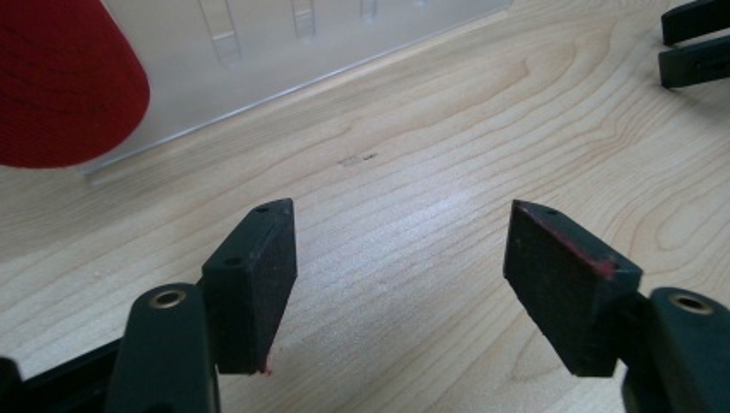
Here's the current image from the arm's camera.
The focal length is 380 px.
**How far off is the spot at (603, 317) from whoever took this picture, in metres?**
Estimated at 0.073 m.

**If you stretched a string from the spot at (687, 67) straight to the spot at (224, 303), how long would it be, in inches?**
approx 13.1 in

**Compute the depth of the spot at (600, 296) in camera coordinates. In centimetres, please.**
Maybe 7.2 cm.

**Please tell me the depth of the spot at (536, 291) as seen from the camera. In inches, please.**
I'd say 3.7 in.

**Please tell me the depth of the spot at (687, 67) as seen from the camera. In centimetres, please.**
The camera is 25.9 cm from the spot at (687, 67).

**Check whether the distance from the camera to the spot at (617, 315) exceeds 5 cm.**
Yep

